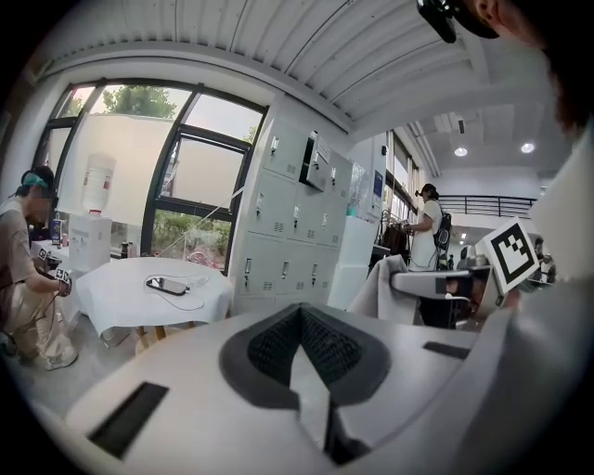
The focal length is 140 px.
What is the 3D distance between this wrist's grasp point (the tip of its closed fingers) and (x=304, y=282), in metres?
1.122

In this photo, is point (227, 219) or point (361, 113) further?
point (361, 113)

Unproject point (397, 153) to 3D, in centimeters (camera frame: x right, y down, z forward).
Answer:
(315.8, -265.4, 351.4)

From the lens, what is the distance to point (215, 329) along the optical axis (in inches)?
2.50

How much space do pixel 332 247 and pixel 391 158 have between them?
368.9cm

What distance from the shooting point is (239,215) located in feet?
4.326

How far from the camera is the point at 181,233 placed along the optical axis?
1.285 metres

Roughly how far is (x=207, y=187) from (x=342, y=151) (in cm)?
192.5

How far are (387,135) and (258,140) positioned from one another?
389.2 centimetres

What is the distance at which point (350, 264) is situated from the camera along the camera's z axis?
1394 millimetres

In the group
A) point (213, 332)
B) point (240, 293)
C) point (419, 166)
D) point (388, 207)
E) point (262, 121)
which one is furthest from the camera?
point (419, 166)

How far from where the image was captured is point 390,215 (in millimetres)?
2995

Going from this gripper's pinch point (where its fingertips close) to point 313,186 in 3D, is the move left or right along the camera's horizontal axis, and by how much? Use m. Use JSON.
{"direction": "right", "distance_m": 0.112}

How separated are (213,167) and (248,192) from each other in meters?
0.788

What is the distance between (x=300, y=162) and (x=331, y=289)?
1225 mm

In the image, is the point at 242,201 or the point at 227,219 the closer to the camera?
the point at 242,201

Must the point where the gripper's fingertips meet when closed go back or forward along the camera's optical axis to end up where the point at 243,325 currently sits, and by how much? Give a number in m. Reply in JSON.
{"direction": "back", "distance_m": 0.039}

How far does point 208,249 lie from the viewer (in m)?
1.487

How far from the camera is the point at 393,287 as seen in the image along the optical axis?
177 mm

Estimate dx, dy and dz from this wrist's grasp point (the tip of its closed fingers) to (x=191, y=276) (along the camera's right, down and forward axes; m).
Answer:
(-0.498, 0.128, 0.430)

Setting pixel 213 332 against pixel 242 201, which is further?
pixel 242 201

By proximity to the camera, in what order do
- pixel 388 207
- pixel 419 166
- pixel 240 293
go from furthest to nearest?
pixel 419 166, pixel 388 207, pixel 240 293

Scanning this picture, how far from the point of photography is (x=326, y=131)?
169.5 cm

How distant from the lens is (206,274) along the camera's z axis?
61.4 centimetres

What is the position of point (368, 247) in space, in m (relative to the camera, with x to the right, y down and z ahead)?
(0.812, 0.123, 1.532)

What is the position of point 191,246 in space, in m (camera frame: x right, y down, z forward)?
(-1.230, 0.111, 1.386)

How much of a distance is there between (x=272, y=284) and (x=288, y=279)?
13.5 centimetres
